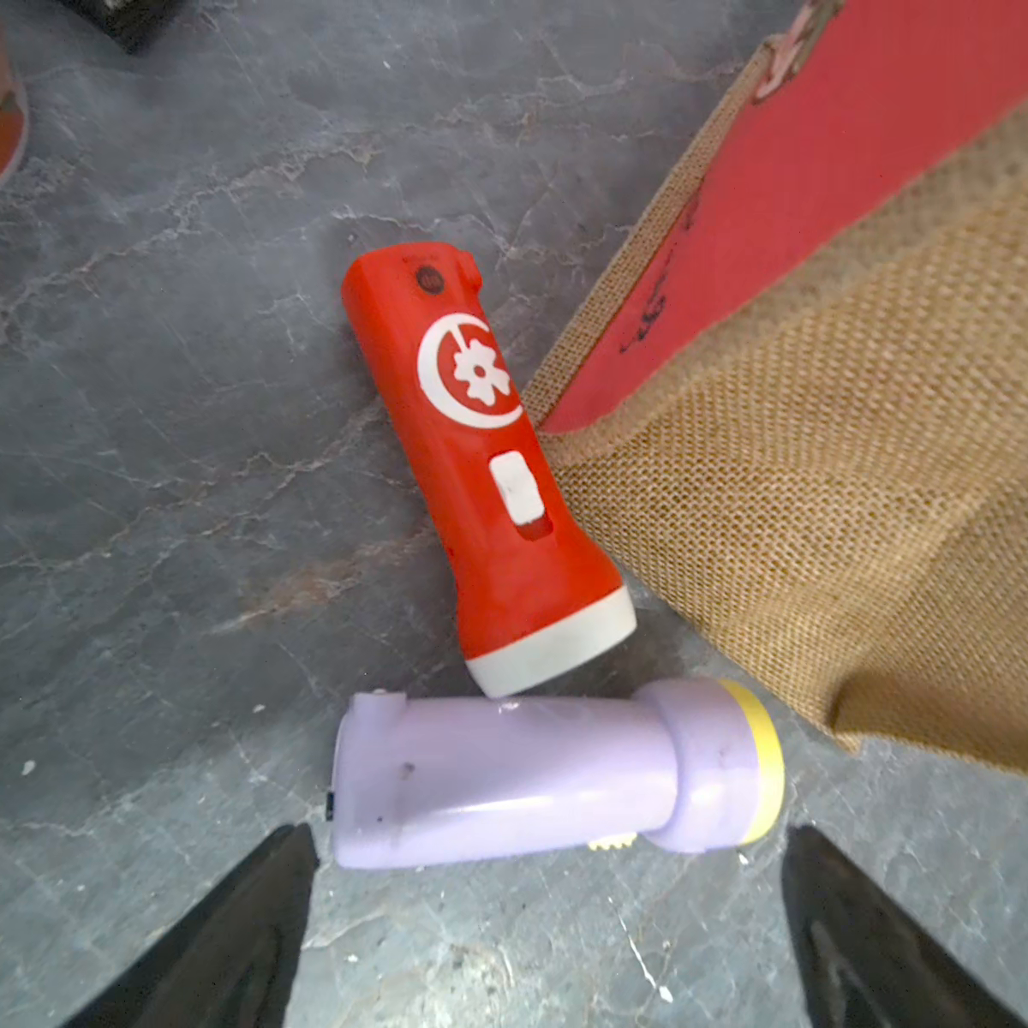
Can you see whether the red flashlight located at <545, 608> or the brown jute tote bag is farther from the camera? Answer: The red flashlight
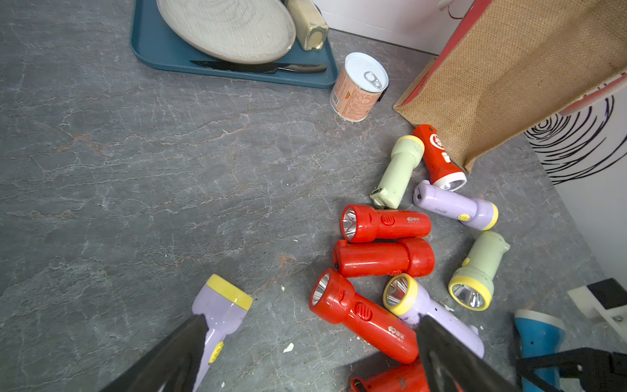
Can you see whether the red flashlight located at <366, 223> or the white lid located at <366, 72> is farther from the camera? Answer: The white lid
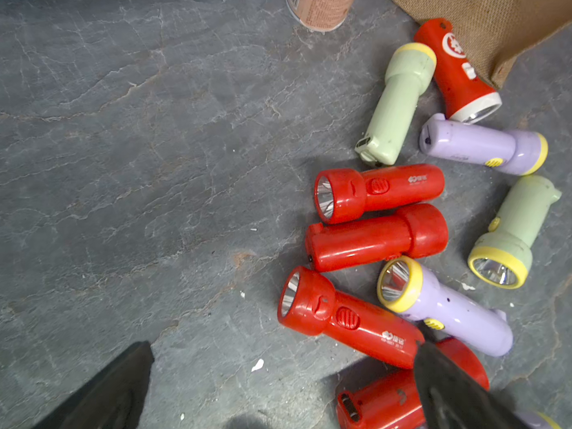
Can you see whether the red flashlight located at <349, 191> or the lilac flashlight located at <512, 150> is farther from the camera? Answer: The lilac flashlight
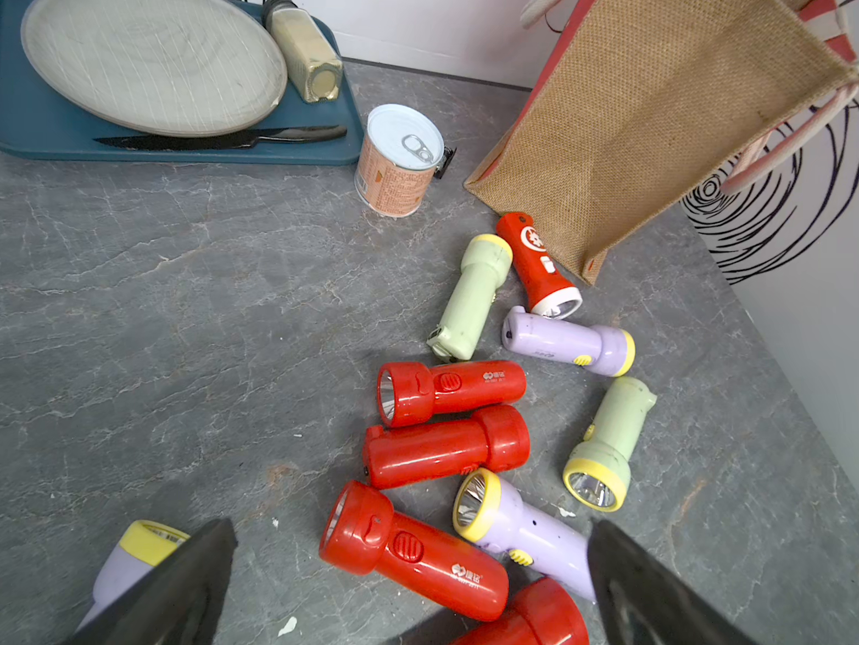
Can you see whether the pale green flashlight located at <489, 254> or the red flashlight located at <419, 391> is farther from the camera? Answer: The pale green flashlight
